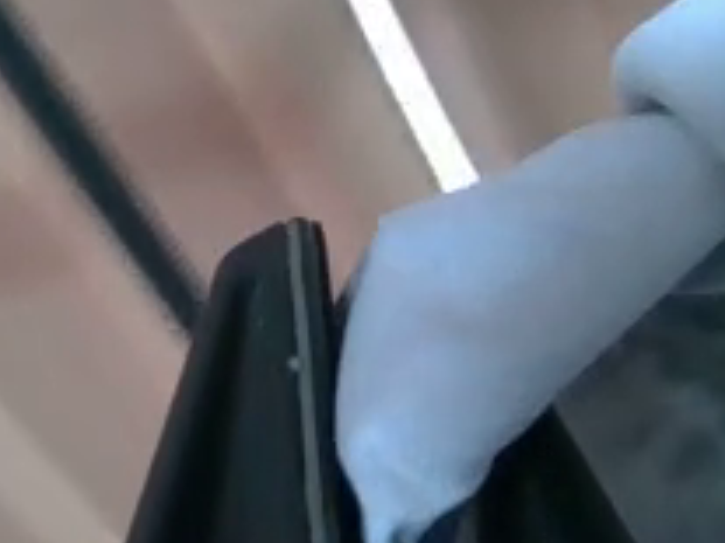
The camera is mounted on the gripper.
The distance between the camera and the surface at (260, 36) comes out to 0.617 m.
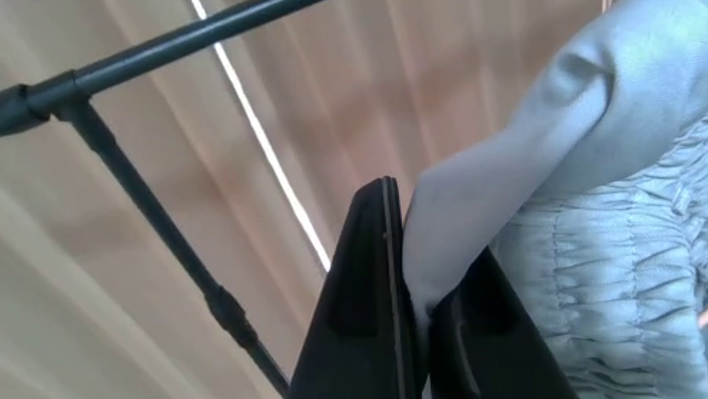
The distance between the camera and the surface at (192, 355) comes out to 0.883 m.
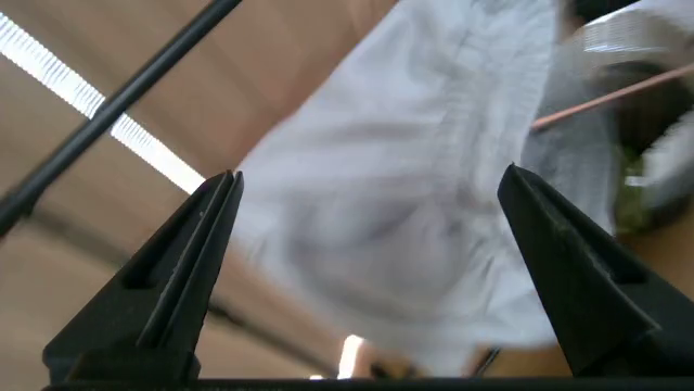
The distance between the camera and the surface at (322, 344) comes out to 1.036 m.
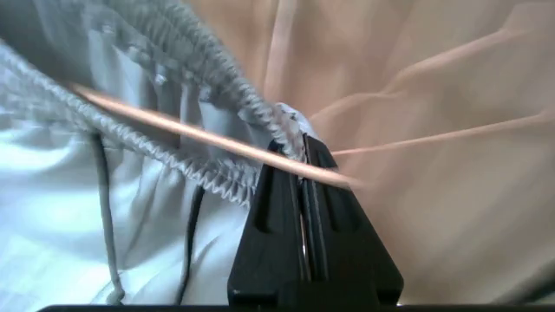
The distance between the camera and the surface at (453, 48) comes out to 0.450 m.
